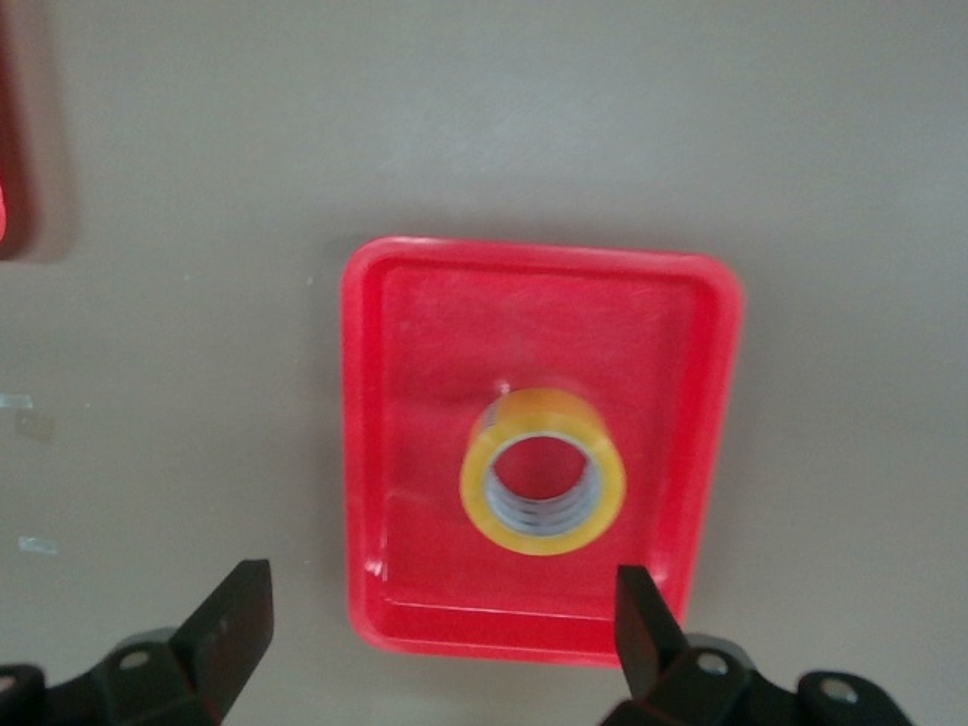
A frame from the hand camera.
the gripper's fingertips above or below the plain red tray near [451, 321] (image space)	Below
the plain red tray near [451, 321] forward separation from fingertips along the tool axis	266 millimetres
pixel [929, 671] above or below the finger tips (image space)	Below
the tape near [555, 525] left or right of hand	Right
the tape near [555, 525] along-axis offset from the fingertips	252 millimetres
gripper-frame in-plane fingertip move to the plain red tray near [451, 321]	Left: 13 millimetres and up: 61 millimetres
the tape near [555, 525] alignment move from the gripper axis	Right: 62 millimetres and down: 86 millimetres
